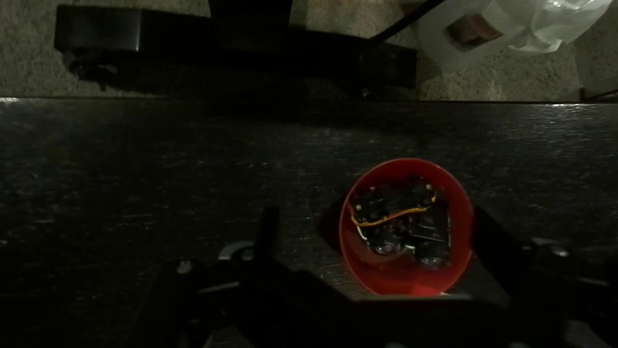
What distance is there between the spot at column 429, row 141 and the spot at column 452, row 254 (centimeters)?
11.2 centimeters.
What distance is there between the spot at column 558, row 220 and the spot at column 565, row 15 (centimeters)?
34.9 centimeters.
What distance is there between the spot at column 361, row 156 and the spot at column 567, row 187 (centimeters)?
22.8 centimeters.
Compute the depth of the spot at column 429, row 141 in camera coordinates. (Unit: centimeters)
35.0 centimeters.
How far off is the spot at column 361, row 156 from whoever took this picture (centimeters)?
33.6 centimeters.
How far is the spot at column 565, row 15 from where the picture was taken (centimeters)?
53.0 centimeters.
